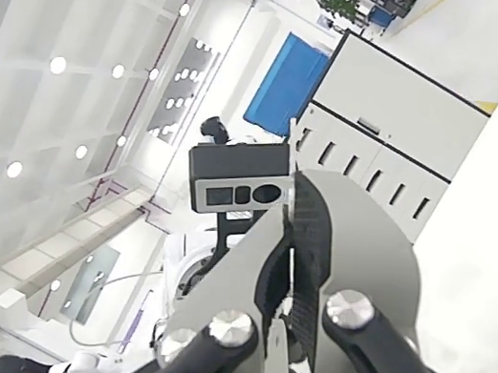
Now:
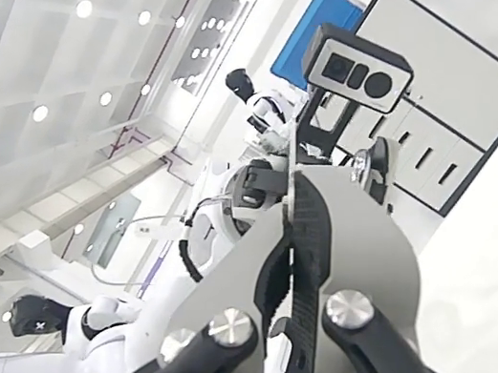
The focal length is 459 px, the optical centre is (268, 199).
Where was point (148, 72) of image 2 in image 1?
[123, 123]
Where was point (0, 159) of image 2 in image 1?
out of view
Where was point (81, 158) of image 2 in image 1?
[58, 212]
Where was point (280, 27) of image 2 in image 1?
[251, 75]
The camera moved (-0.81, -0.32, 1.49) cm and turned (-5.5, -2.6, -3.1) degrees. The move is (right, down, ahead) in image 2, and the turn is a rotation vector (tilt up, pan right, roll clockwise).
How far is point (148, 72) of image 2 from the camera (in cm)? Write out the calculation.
Match in image 1: (123, 123)
Lens distortion: small
Without the rotation = (123, 123) rotated by (5.5, 2.6, 3.1) degrees = (148, 71)
Parallax in y = 71 − 72 = -1 px, too small to triangulate
Estimated depth ≈ 642.6 cm
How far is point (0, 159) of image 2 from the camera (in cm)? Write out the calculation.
Match in image 1: out of view, so can't triangulate
Estimated depth ≈ 480.2 cm
